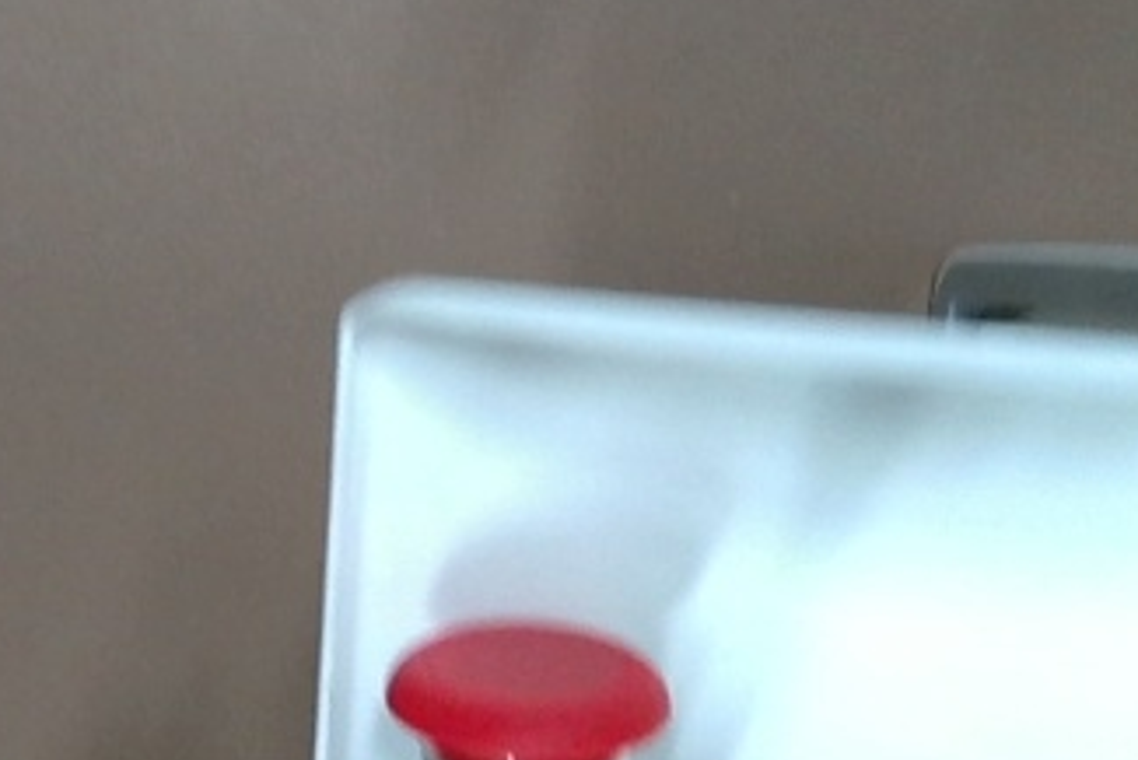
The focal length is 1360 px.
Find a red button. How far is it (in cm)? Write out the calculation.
Position in the image: (519, 698)
Endpoints: (390, 703), (670, 703)
Apparent span = 670 - 390 = 280 px
Real span ≈ 3.7 cm
Distance = focal length * real span / apparent span = 1360 * 3.7 / 280 = 18.0 cm
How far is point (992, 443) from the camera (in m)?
0.206
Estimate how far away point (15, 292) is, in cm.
34.6
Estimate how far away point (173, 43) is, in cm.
34.0
